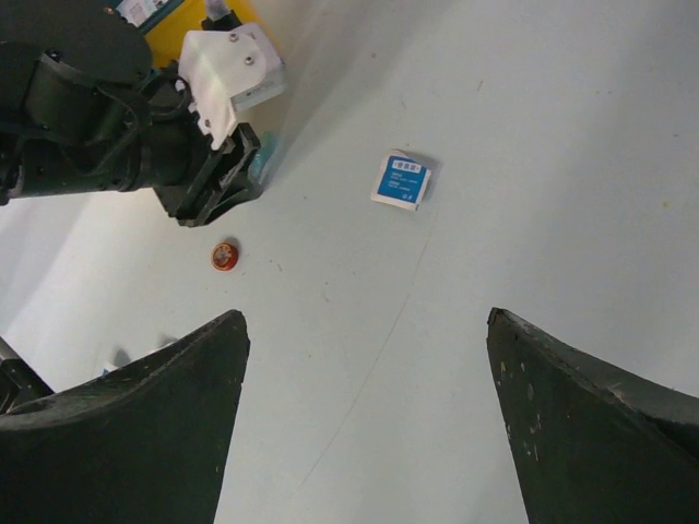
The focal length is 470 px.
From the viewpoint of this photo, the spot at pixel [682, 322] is 12.3 in away.
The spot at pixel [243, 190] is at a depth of 16.3 in.
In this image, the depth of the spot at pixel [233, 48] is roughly 12.0 in.
